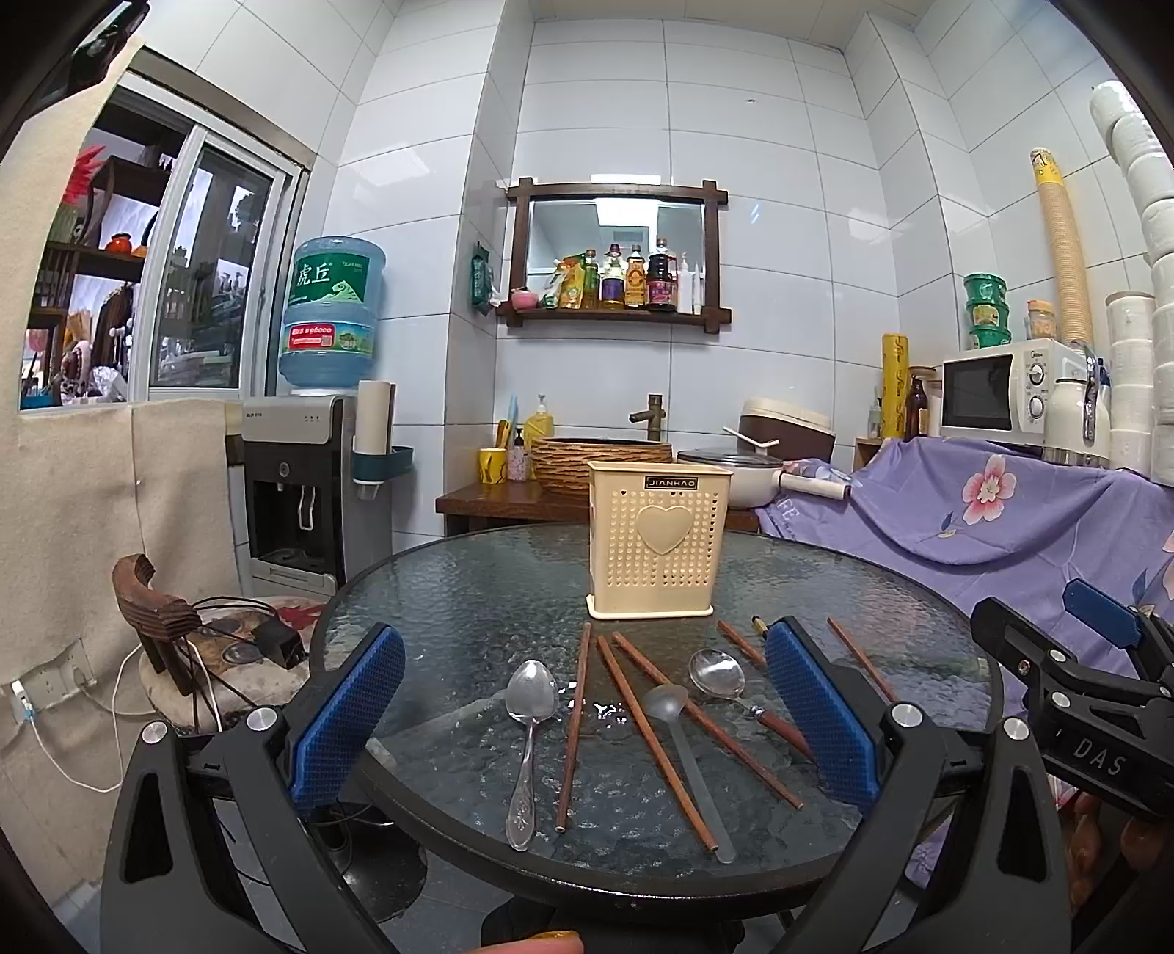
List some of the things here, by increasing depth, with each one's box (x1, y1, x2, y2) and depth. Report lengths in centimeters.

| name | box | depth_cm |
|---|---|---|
| metal spoon | [505, 660, 557, 851] | 28.3 |
| metal spoon | [641, 684, 737, 864] | 28.9 |
| metal spoon | [688, 649, 798, 745] | 31.6 |
| cream plastic basket | [587, 462, 732, 619] | 43.8 |
| blue water jug | [278, 236, 385, 390] | 88.9 |
| water dispenser | [242, 394, 411, 597] | 92.5 |
| white cooking pot | [677, 427, 849, 509] | 102.0 |
| woven wicker basket | [531, 439, 673, 495] | 110.7 |
| wood framed mirror | [496, 177, 732, 335] | 140.8 |
| yellow soap bottle | [522, 394, 555, 457] | 143.8 |

